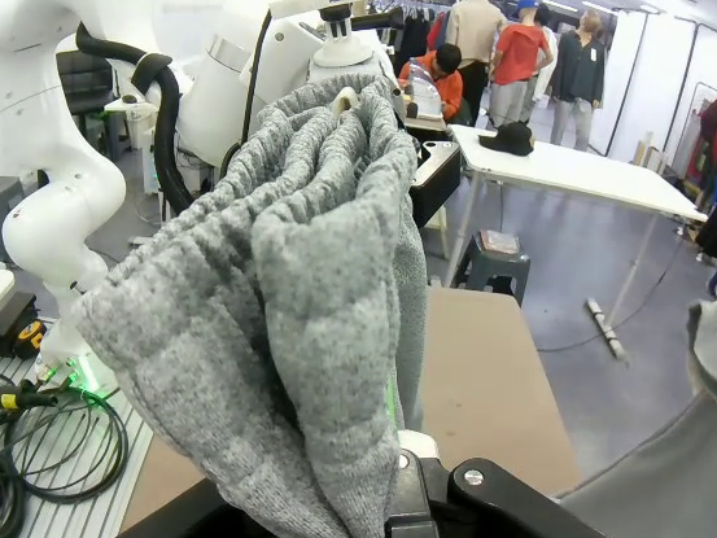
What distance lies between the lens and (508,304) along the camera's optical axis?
0.92 metres

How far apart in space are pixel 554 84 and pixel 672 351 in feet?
9.43

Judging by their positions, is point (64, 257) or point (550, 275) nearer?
point (64, 257)

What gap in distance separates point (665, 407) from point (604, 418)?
400 mm

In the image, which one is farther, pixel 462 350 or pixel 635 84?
pixel 635 84

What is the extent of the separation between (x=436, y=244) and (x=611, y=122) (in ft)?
13.13

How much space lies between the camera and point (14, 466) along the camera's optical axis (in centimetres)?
58.2

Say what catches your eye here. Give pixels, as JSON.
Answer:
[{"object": "waistband", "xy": [302, 301]}]

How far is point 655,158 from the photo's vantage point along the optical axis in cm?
407.6

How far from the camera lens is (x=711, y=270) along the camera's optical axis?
10.215ft

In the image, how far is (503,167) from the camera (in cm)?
170.8

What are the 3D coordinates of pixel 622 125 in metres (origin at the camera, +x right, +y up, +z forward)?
(3.271, 1.799, 5.001)

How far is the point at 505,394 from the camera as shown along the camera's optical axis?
2.285ft

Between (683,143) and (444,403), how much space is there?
490.6 centimetres

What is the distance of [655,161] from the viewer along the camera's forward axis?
13.407 ft

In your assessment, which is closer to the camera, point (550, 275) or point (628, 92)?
point (550, 275)

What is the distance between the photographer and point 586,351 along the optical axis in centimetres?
215.6

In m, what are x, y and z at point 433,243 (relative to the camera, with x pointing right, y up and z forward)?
(0.479, 0.166, 2.970)
